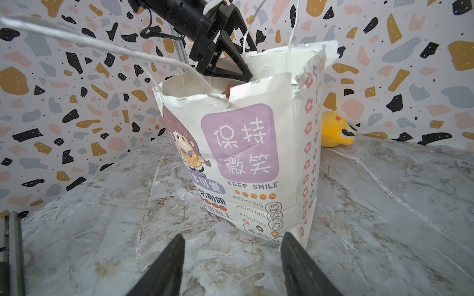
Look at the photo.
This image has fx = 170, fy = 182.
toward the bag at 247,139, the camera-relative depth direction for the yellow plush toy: closer
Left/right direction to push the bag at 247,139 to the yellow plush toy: right.
